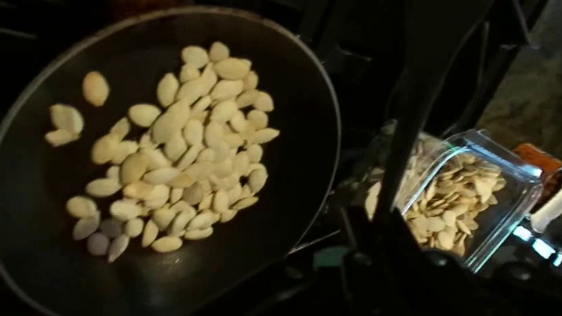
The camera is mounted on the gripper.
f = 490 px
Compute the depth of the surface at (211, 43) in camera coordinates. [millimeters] Close to 266 mm.
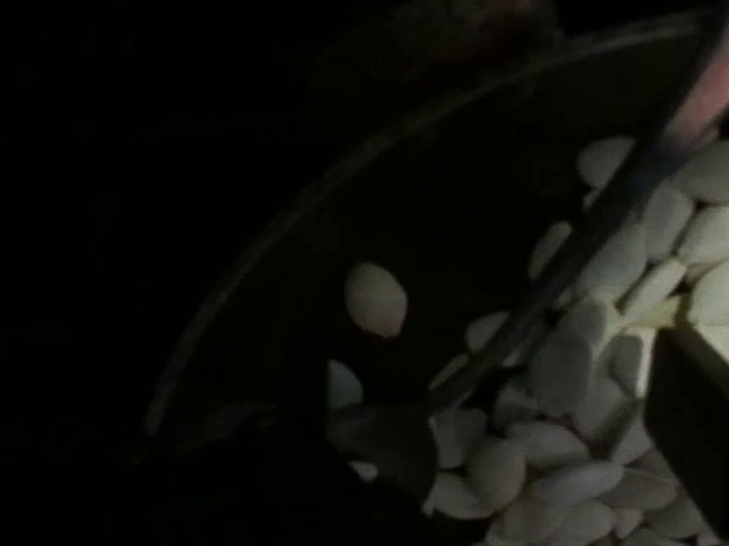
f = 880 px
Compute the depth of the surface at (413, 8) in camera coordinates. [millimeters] Close to 123 mm.
